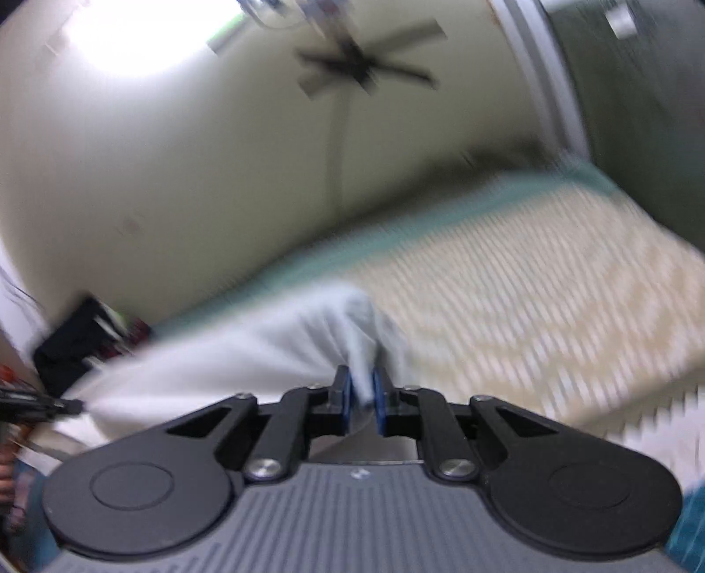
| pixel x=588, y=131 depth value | 0.328 metres |
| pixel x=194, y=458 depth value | 0.055 metres |
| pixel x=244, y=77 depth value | 0.401 metres |
